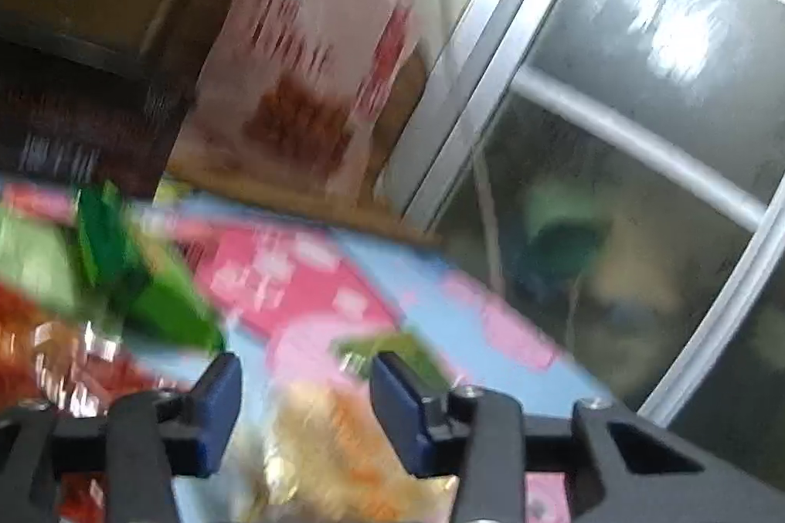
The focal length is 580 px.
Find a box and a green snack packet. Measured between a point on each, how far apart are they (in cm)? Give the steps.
Box: at (6, 93), depth ≈ 27.8 cm
Green snack packet: at (144, 278), depth ≈ 21.4 cm
Difference across the image ≈ 14.0 cm
Depth difference = 27.8 − 21.4 = 6.4 cm
Total distance = √(difference across the image² + depth difference²) = √(14.0² + 6.4²) = 15.4 cm
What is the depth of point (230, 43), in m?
0.488
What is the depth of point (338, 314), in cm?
35.6
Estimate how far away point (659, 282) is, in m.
0.578
